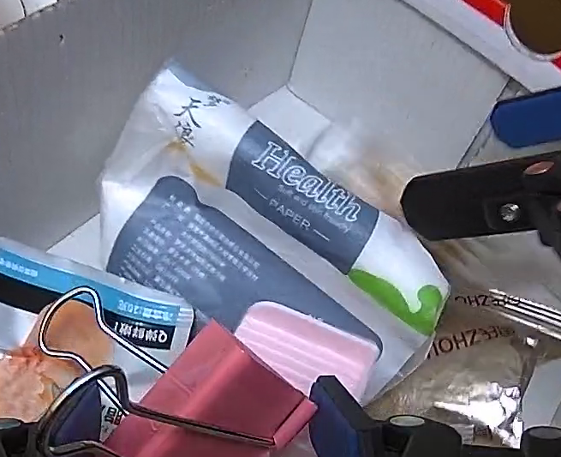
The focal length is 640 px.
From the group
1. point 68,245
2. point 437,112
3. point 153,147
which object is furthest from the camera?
point 437,112

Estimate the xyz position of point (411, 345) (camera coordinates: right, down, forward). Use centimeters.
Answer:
(4.0, 3.5, 19.0)

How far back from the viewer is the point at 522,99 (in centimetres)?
21.9

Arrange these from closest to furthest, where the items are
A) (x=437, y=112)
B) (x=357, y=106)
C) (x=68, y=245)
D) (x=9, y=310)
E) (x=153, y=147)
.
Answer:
(x=9, y=310) < (x=153, y=147) < (x=68, y=245) < (x=437, y=112) < (x=357, y=106)

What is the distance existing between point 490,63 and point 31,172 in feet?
0.604

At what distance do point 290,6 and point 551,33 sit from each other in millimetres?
1418

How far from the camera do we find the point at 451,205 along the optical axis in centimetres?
15.9

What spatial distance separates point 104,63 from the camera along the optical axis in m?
0.201

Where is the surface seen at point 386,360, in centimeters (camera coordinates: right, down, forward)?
(3.3, 4.0, 19.1)

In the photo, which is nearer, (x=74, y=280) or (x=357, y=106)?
(x=74, y=280)

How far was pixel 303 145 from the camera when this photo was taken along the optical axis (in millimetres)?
312

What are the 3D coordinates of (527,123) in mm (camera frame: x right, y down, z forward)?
(91, -38, 222)

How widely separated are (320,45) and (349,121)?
0.134ft

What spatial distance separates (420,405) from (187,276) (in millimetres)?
89

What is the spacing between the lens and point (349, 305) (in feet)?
0.634

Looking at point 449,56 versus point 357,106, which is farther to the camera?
point 357,106

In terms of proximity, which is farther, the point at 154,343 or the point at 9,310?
the point at 154,343

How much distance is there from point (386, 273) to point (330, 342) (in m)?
0.026

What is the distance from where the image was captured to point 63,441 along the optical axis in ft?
0.368

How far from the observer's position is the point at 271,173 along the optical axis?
185 mm

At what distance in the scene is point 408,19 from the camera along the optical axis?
265 mm

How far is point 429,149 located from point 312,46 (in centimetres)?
7.6

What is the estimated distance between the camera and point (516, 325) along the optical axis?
8.77 inches
